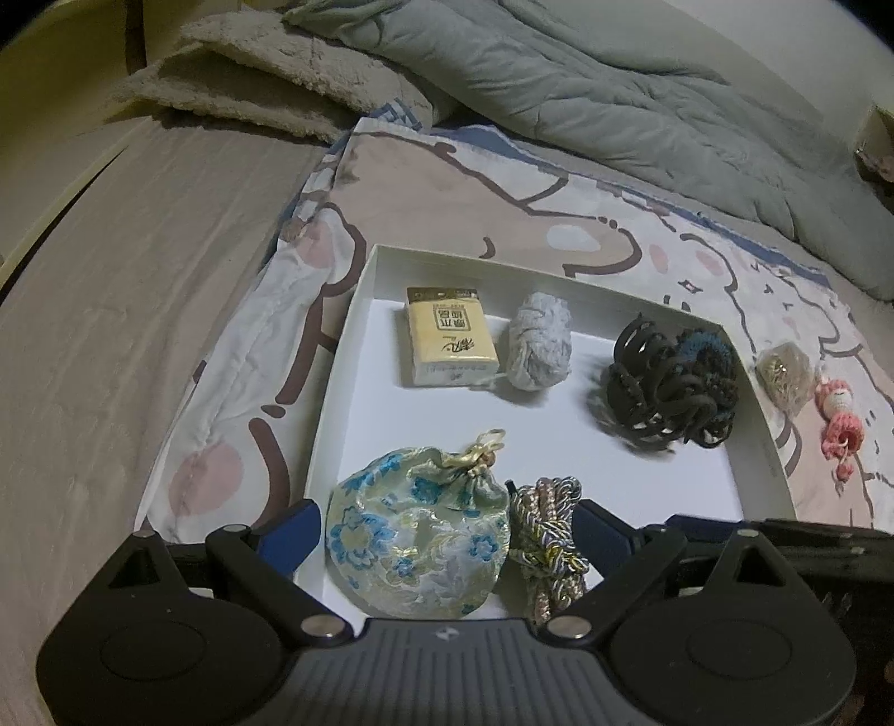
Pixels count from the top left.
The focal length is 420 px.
**Question:** Identify whichever of the yellow box and the small gold packet lies farther from the camera.
**Answer:** small gold packet

**Question:** I'm curious how wide the grey yarn ball is. Measure in centimeters. Round it.
**Answer:** 4

**Question:** How long would a straight line from the floral drawstring pouch at [413, 536] to the yellow box at [450, 344] be (centimeters)? Round it.
**Answer:** 13

